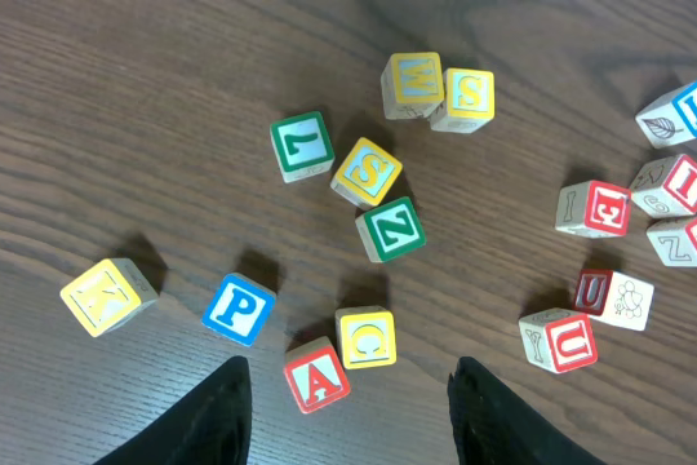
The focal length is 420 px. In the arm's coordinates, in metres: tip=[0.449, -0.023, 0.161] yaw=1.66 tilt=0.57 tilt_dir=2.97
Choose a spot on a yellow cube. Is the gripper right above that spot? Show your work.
Yellow cube: at (365, 331)
Spot straight below the gripper: (302, 312)
Error right in the picture ≈ 0.033 m
Error up in the picture ≈ -0.008 m
Picture right, in the arm's axes = (cos(yaw), sin(yaw)) = (cos(1.66), sin(1.66)) = (-0.089, 0.996)
Picture up, in the arm's axes = (-sin(yaw), cos(yaw)) = (-0.996, -0.089)
Move = error right × picture right + error up × picture up = 0.033 × (-0.089, 0.996) + (-0.008) × (-0.996, -0.089) = (0.005, 0.034) m
New position = tip + move = (0.449, -0.023) + (0.005, 0.034) = (0.454, 0.011) m
Length of the move = √(0.005² + 0.034²) = 0.034 m
Lined up (within 0.02 m)? 0.034 ≥ 0.02, so no
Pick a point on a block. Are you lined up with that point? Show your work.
Block: at (110, 292)
Spot straight below the gripper: (302, 312)
Error right in the picture ≈ -0.101 m
Error up in the picture ≈ 0.013 m
Picture right, in the arm's axes = (cos(yaw), sin(yaw)) = (cos(1.66), sin(1.66)) = (-0.089, 0.996)
Picture up, in the arm's axes = (-sin(yaw), cos(yaw)) = (-0.996, -0.089)
Move = error right × picture right + error up × picture up = -0.101 × (-0.089, 0.996) + 0.013 × (-0.996, -0.089) = (-0.004, -0.102) m
New position = tip + move = (0.449, -0.023) + (-0.004, -0.102) = (0.445, -0.125) m
Length of the move = √((-0.004)² + (-0.102)²) = 0.102 m
Lined up (within 0.02 m)? 0.102 ≥ 0.02, so no
